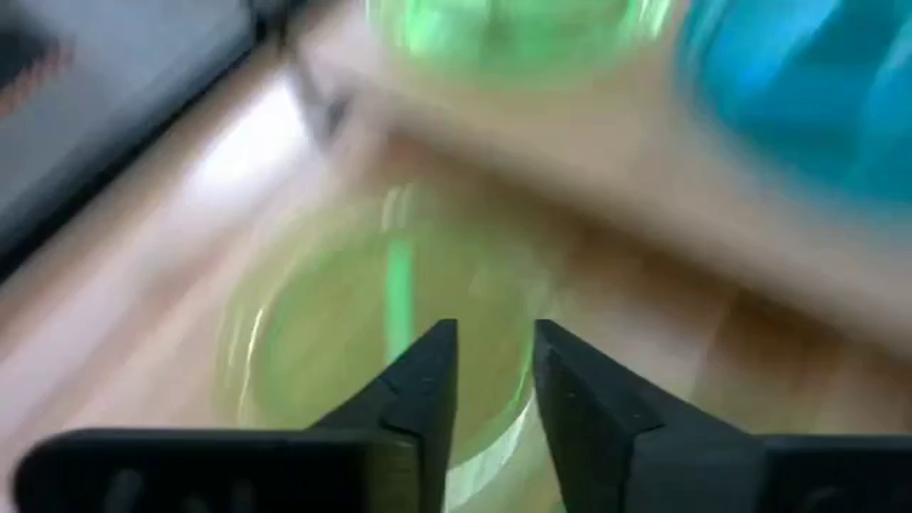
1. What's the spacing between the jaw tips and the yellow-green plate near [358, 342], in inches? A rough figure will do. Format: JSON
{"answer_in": 5}
